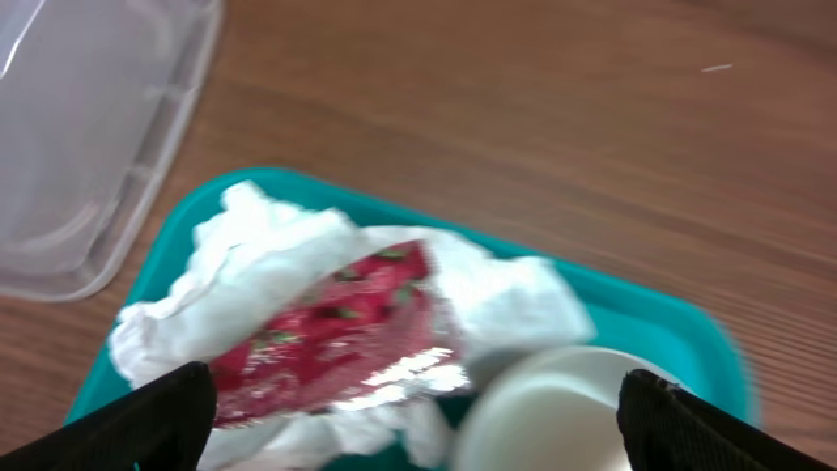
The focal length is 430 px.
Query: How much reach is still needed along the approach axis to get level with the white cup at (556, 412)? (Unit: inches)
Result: 1.8 in
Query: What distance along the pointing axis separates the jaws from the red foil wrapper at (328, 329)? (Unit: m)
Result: 0.069 m
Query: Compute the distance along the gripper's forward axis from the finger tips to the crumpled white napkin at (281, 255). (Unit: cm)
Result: 11.1 cm
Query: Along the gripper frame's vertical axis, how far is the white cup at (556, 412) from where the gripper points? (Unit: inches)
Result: 2.4 in down
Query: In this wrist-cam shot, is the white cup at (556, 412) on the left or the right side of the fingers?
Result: Right
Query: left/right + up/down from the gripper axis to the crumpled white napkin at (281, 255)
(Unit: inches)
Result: 2.6 in left, 1.1 in down
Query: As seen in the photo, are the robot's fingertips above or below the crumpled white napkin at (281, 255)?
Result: Below
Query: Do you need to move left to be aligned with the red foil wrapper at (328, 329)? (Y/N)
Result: Y
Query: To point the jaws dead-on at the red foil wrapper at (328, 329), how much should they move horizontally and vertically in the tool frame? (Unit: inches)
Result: 1.4 in left, 1.5 in down
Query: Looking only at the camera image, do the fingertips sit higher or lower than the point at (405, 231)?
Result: Lower
